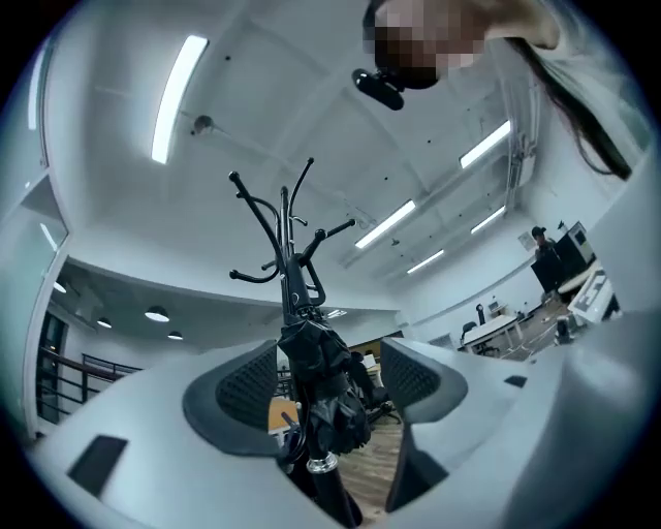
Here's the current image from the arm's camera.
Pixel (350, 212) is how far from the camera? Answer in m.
3.3 m.
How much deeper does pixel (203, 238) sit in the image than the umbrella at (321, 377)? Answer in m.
1.9 m.
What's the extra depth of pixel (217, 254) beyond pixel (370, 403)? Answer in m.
0.5 m.
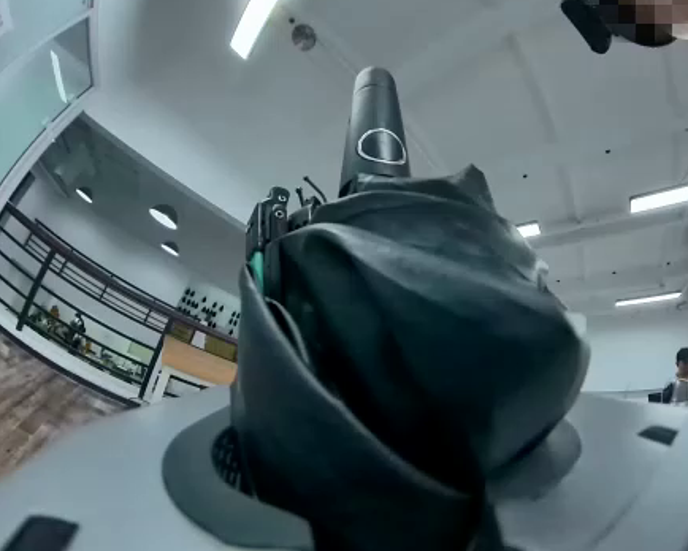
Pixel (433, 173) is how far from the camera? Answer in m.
3.0 m.
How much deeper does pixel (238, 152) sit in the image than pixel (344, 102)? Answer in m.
0.6 m.
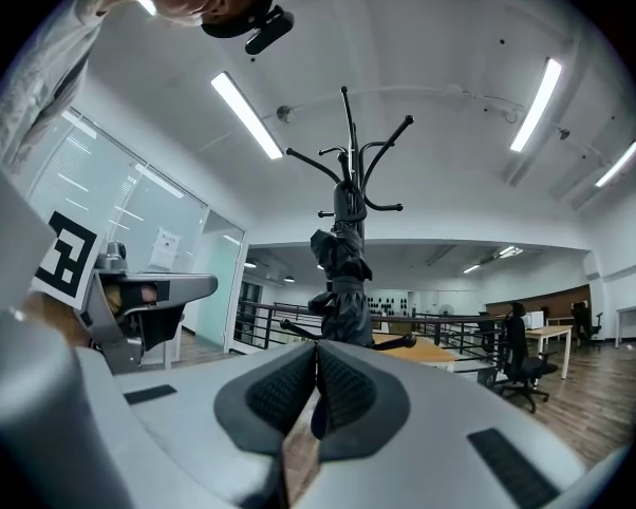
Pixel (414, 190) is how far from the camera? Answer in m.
2.4 m.
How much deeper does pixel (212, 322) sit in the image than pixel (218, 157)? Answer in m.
0.5 m.
